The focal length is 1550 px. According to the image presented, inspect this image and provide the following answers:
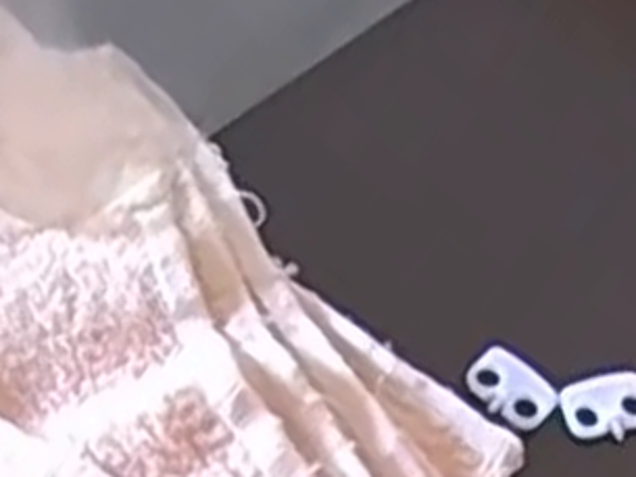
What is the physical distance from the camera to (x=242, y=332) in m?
0.310

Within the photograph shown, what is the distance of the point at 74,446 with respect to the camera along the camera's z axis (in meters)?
0.289

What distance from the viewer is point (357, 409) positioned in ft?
0.980

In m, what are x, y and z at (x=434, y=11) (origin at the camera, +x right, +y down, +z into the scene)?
(0.028, -0.054, 0.370)

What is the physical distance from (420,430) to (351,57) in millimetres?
101

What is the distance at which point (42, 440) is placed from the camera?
29.2 cm

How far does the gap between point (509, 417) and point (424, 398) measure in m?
0.020

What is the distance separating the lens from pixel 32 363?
0.303 meters

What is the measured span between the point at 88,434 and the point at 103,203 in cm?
5.8

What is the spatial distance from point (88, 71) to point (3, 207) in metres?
0.041

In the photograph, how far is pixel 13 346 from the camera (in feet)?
0.999

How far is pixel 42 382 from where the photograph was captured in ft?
0.986

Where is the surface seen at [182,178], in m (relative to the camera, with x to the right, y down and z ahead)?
(-0.029, -0.013, 0.335)

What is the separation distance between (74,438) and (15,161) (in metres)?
0.071

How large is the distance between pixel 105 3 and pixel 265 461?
0.420 feet

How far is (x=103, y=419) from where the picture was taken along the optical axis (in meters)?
0.293

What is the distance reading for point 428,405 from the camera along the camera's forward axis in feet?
1.008

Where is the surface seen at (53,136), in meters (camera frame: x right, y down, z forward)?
(-0.057, -0.022, 0.336)
